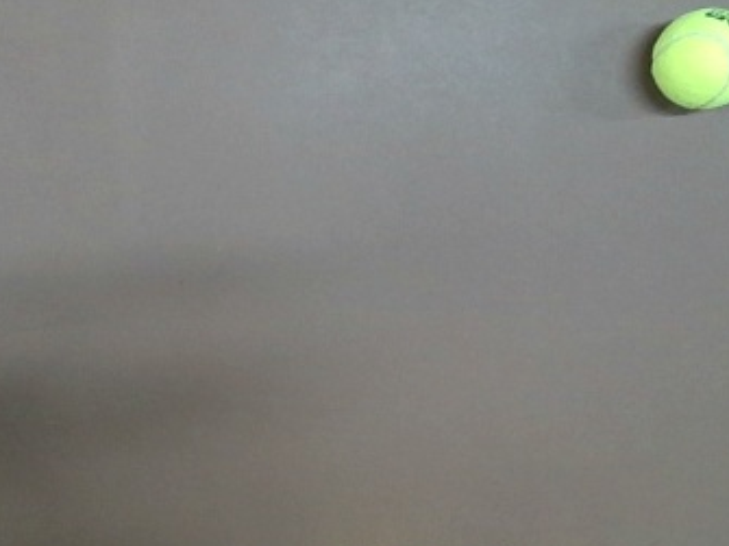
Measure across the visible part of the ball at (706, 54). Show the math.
Actual span ~ 6.3 cm
Opposite edges: (706, 9), (706, 107)
Span in pixels = 107 - 9 = 98 px
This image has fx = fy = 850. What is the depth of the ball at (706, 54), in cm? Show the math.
Depth = focal length * actual span / span in pixels = 850 * 6.3 / 98 = 54.6 cm
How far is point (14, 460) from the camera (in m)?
0.658
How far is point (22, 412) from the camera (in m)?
0.652
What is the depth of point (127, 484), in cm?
65.9
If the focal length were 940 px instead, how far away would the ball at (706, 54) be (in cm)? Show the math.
Depth = focal length * actual span / span in pixels = 940 * 6.3 / 98 = 60.4 cm
